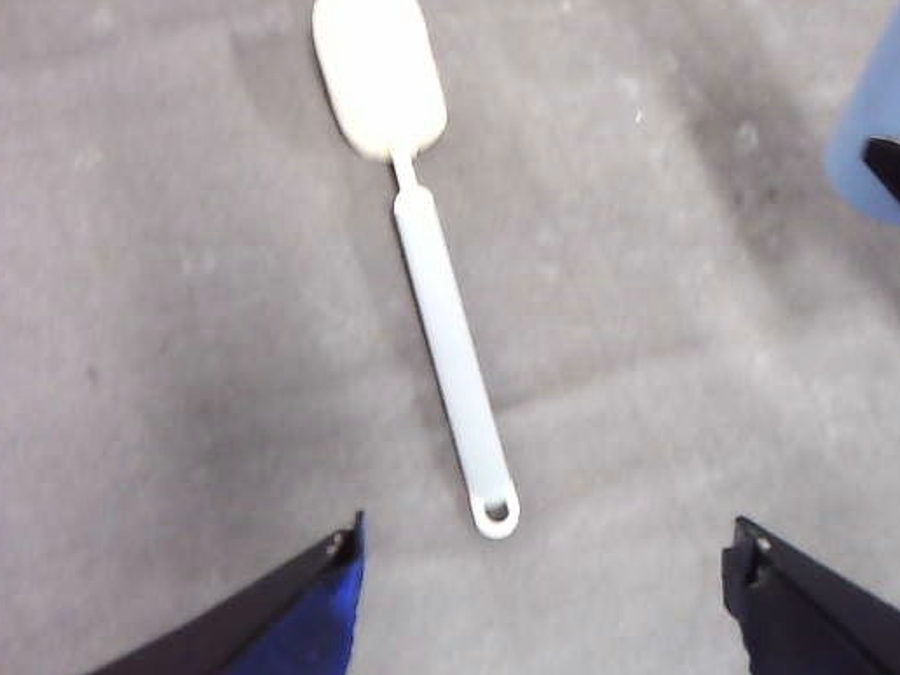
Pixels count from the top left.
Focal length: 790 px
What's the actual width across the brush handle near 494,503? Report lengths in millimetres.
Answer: 19 mm
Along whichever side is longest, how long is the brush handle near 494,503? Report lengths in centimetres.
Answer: 17.4 cm
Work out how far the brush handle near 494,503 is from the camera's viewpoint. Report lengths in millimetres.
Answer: 345 mm
